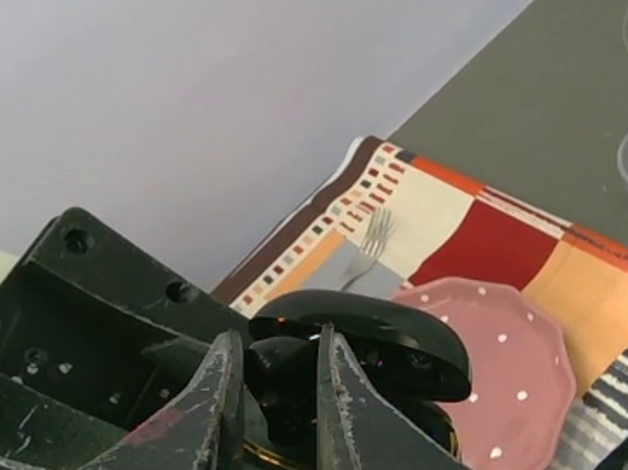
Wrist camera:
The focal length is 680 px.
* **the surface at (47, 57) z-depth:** 570 millimeters
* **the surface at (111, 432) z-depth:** 169 millimeters
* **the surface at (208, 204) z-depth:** 701 millimeters
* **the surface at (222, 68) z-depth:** 654 millimeters
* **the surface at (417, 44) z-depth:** 759 millimeters
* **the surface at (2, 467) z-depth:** 160 millimeters
